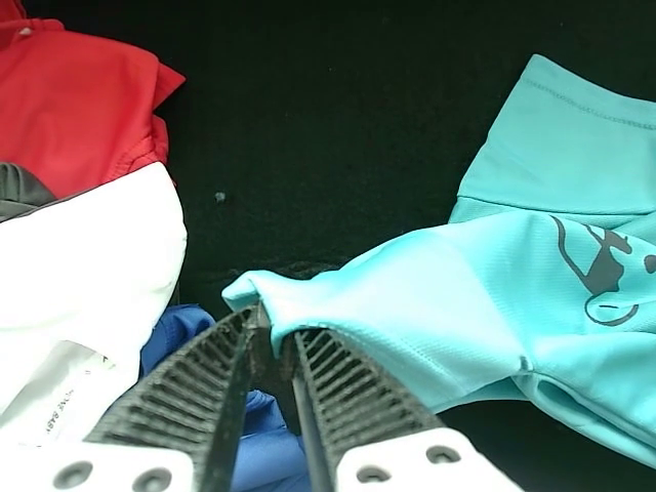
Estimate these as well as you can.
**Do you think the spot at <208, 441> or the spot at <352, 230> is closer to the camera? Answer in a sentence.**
In the depth comparison of the spot at <208, 441> and the spot at <352, 230>, the closer one is the spot at <208, 441>.

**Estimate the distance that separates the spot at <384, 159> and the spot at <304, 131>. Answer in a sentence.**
Between the spot at <384, 159> and the spot at <304, 131>, the distance is 0.056m.

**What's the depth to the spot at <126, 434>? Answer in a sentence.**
Measured from the camera, the spot at <126, 434> is 0.079m away.

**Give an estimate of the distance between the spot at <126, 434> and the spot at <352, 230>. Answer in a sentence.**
The straight-line distance between the spot at <126, 434> and the spot at <352, 230> is 0.216m.

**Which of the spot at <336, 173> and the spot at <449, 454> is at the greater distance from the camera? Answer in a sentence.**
Between the spot at <449, 454> and the spot at <336, 173>, the one that lies farther from the camera is the spot at <336, 173>.

